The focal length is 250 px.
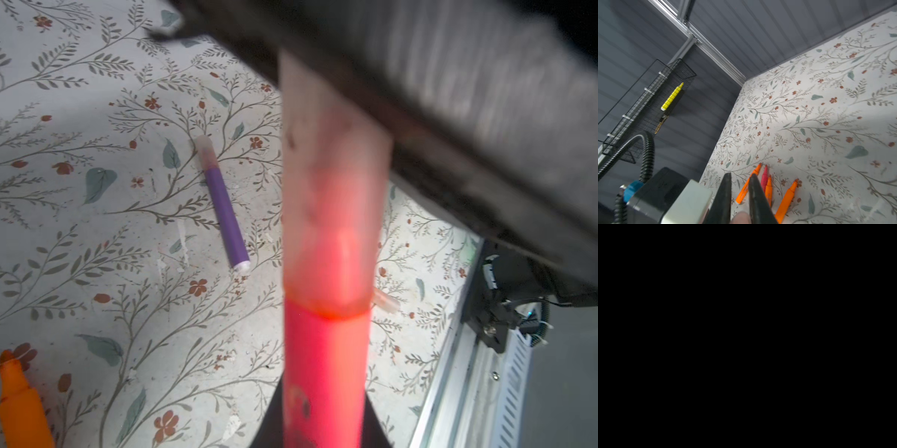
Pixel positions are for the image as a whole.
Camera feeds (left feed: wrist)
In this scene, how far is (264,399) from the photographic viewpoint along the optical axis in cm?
20.3

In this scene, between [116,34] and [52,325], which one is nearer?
[52,325]

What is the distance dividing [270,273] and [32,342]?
0.160 meters

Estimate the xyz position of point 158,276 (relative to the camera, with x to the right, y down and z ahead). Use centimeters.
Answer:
(-11.0, 3.9, 21.0)

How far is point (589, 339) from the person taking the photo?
403mm

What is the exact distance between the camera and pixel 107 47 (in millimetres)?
273

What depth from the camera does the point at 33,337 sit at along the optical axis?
0.173 metres

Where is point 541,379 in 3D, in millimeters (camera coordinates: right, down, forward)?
(340, 204, 325)

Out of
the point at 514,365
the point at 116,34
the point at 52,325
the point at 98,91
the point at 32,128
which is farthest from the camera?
the point at 514,365

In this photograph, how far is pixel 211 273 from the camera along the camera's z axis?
0.225 metres

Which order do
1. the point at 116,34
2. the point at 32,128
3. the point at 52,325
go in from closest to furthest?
1. the point at 52,325
2. the point at 32,128
3. the point at 116,34

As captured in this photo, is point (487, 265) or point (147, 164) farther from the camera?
point (487, 265)

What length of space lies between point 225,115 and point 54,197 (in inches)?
6.58

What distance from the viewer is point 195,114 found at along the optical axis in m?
0.281

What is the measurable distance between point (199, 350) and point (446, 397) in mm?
261

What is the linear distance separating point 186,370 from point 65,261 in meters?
0.113

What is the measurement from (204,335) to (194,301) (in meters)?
0.026

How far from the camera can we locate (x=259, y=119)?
312 mm

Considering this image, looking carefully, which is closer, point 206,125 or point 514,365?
point 206,125

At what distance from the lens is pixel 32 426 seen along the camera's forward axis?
0.151 meters

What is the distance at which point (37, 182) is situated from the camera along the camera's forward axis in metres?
0.206

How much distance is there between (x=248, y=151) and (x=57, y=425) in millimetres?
244

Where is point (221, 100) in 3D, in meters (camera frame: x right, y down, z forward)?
(-0.088, -0.135, 0.302)
